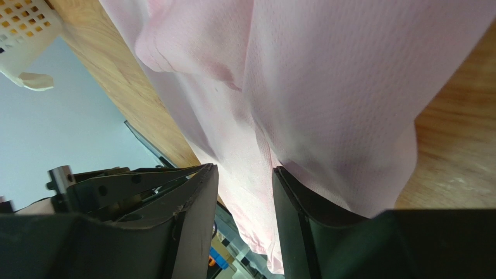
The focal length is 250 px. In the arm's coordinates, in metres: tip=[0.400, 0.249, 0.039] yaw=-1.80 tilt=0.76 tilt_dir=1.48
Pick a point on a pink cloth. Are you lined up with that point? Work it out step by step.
Pink cloth: at (326, 87)
Going straight down, the gripper lands at: (265, 147)
Error right in the picture ≈ 0.026 m
Error up in the picture ≈ 0.072 m
Picture right, in the arm's axes = (cos(yaw), sin(yaw)) = (cos(-1.80), sin(-1.80)) = (-0.227, -0.974)
Picture up, in the arm's axes = (-sin(yaw), cos(yaw)) = (0.974, -0.227)
Move = error right * picture right + error up * picture up = 0.026 * (-0.227, -0.974) + 0.072 * (0.974, -0.227) = (0.064, -0.042) m
New position = tip + move = (0.400, 0.249) + (0.064, -0.042) = (0.464, 0.207) m
Distance to move = sqrt(0.064^2 + (-0.042)^2) = 0.077 m
Lined up (within 0.02 m)? 0.077 >= 0.02, so no
